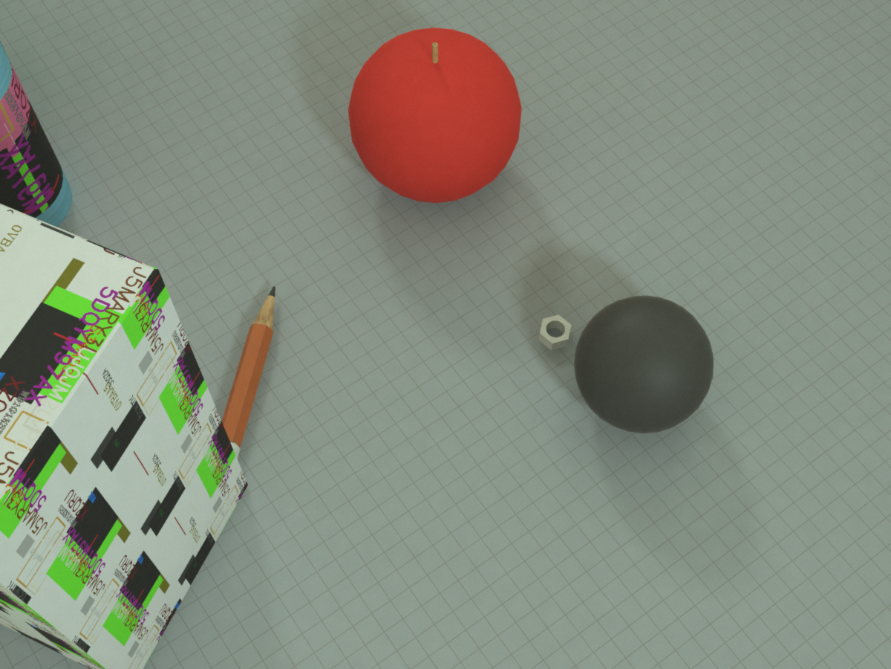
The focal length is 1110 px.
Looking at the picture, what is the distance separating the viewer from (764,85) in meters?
0.569

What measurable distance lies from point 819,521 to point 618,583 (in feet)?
0.291

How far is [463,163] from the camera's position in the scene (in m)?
0.484

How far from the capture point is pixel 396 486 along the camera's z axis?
46.4 cm

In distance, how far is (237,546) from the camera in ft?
1.482

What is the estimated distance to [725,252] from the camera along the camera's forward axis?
52.1 cm

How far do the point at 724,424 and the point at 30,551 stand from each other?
291mm

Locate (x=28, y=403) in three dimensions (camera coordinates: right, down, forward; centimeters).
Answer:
(-11.0, 1.8, 29.3)

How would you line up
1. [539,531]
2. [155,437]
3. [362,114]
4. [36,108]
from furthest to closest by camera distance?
1. [36,108]
2. [362,114]
3. [539,531]
4. [155,437]

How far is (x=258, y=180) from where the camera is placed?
538 millimetres

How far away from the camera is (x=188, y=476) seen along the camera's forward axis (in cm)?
39.6

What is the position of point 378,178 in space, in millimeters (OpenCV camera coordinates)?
(-31, -71, 506)

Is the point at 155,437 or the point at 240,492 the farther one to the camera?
the point at 240,492

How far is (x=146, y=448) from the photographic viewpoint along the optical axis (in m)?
0.353

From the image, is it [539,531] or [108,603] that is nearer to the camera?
[108,603]

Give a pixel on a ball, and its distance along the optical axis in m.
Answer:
(644, 364), 0.432 m

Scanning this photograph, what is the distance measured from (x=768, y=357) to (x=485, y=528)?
0.149 m

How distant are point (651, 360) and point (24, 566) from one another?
239mm

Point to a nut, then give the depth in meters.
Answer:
[556,324], 0.498 meters
